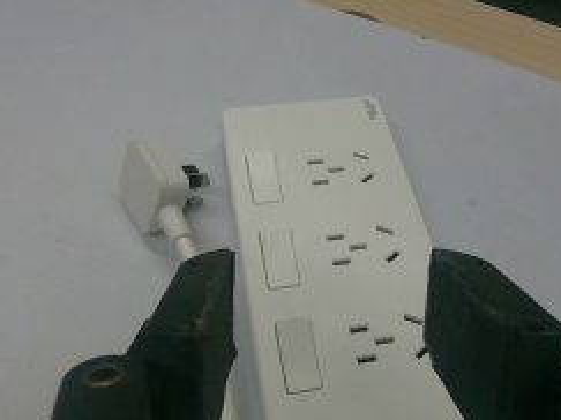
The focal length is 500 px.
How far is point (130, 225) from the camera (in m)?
0.254
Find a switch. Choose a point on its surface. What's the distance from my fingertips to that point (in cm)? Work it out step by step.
Where the fingertips would meet: at (325, 287), depth ≈ 11.2 cm
Switch: at (294, 331), depth ≈ 20.2 cm
Ahead = object depth − fingertip depth = 20.2 − 11.2 = 9.0 cm
Right of the fingertips ≈ -0.5 cm
Down from the fingertips ≈ 2.3 cm
Distance = √(ahead² + right² + down²) = √(9.0² + (-0.5)² + 2.3²) = 9.3 cm
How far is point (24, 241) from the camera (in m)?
0.247
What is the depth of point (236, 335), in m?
0.224
